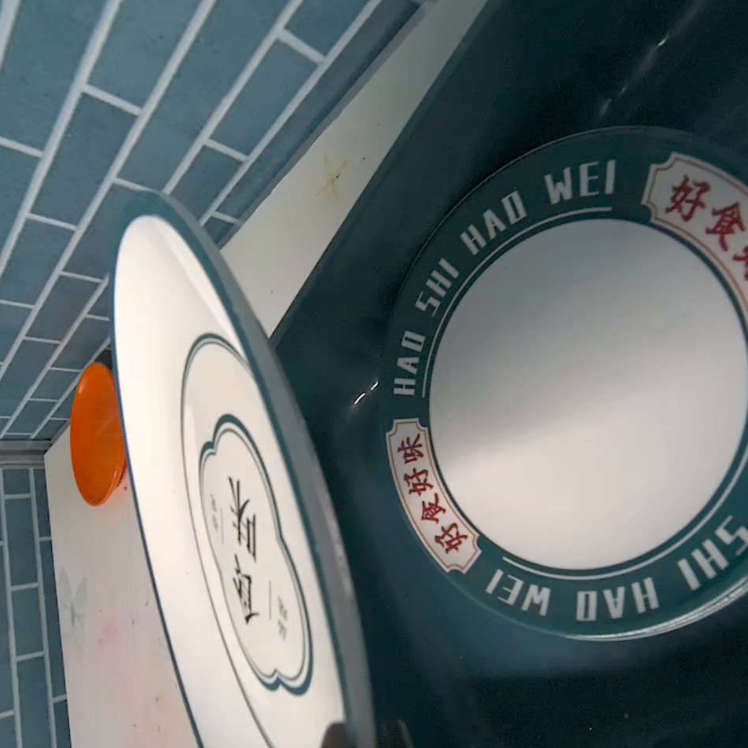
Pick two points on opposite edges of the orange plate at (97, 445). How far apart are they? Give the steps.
Actual size ~ 14.7 cm
Opposite edges: (91, 365), (102, 502)
Apparent size = sqrt((102 - 91)**2 + (502 - 365)**2) = 137 px
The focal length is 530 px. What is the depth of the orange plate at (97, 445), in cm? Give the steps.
Distance from the camera = focal length * actual size / apparent size = 530 * 14.7 / 137 = 56.9 cm
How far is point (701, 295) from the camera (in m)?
0.179
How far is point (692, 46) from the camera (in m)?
0.208
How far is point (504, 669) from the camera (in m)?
0.261
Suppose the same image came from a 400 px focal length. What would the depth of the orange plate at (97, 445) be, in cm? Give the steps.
Distance from the camera = focal length * actual size / apparent size = 400 * 14.7 / 137 = 42.9 cm
